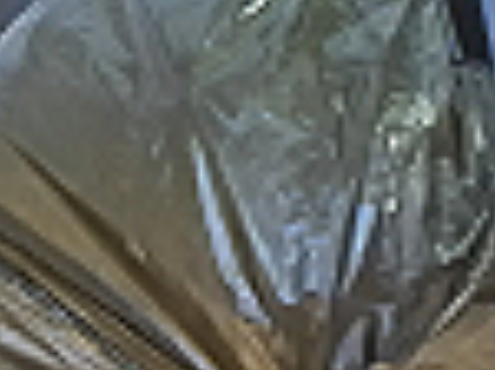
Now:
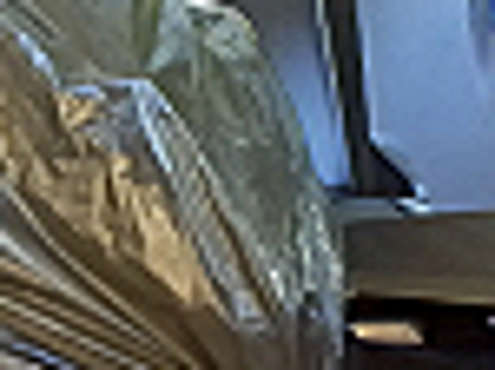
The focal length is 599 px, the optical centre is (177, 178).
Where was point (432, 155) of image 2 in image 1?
out of view
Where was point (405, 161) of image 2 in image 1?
out of view
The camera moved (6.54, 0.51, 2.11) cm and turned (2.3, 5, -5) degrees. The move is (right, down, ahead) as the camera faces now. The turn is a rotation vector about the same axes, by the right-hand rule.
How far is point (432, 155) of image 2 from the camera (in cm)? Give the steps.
Match in image 1: out of view, so can't triangulate
Depth ~ 52.1 cm
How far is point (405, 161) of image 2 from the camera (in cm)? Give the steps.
Match in image 1: out of view, so can't triangulate
Depth ~ 51.1 cm
